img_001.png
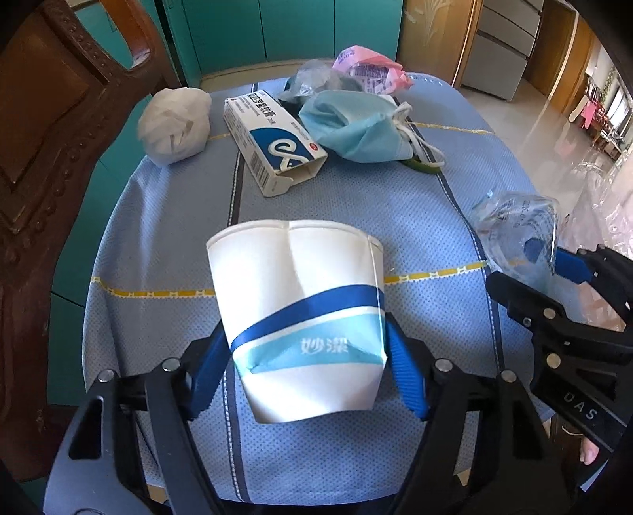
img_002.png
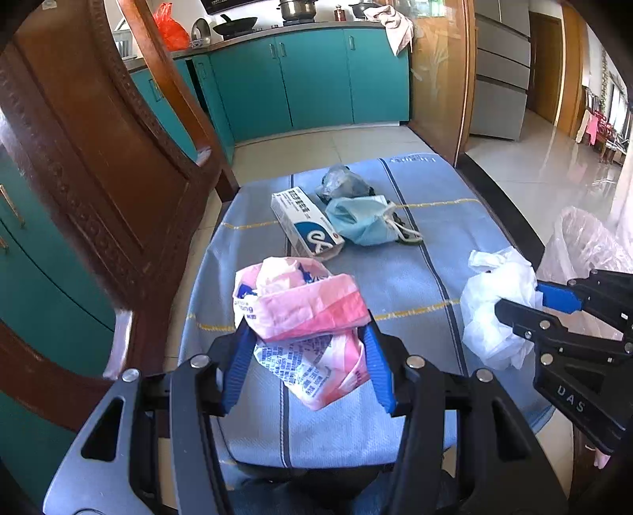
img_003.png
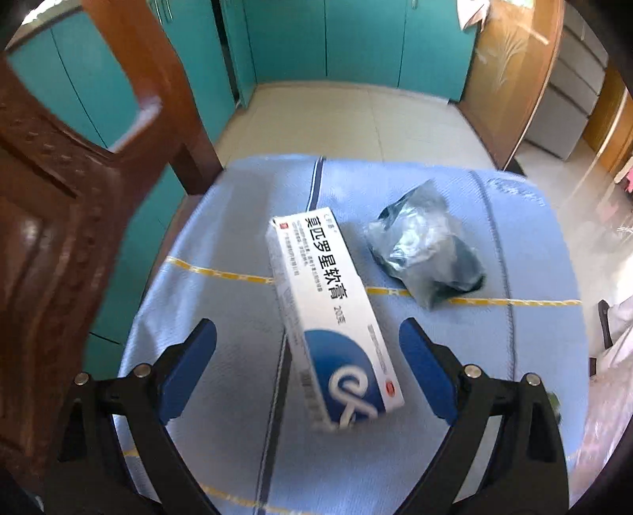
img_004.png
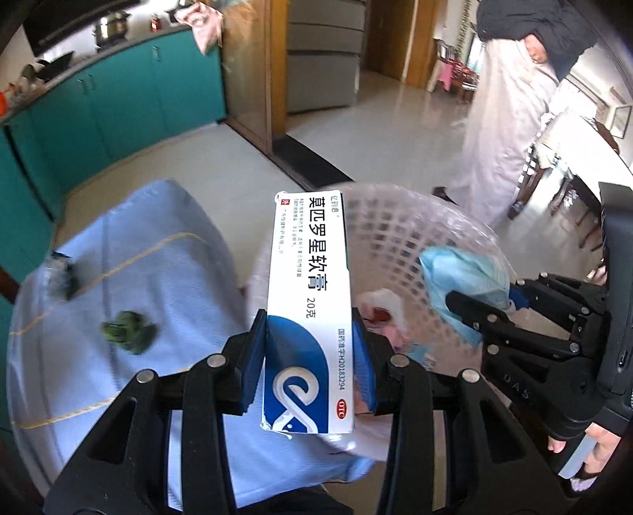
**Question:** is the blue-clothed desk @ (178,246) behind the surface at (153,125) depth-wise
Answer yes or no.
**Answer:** No.

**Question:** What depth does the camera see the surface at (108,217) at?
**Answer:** 294 mm.

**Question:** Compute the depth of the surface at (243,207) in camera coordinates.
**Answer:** 950 mm.

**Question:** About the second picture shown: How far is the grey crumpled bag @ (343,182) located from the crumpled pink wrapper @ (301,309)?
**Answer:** 237 mm.

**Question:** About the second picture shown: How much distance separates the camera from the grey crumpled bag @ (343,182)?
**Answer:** 299 mm.

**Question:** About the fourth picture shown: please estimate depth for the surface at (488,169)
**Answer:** 594 mm.

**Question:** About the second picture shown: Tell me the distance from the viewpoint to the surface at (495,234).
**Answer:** 250 mm.

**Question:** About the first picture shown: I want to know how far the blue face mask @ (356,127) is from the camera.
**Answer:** 137 mm.

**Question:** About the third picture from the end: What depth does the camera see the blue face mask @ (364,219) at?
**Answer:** 247 mm.

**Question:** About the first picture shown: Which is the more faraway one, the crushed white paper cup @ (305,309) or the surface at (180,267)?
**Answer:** The surface at (180,267).

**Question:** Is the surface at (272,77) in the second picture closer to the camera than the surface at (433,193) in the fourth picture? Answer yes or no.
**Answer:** No.

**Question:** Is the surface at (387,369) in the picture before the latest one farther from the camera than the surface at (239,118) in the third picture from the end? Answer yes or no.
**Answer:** No.

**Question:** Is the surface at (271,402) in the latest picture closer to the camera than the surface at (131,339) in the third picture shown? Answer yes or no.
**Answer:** Yes.

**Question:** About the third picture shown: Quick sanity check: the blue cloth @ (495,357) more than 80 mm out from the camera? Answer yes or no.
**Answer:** Yes.

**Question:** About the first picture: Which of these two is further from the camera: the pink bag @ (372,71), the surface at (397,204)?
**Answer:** The pink bag @ (372,71).

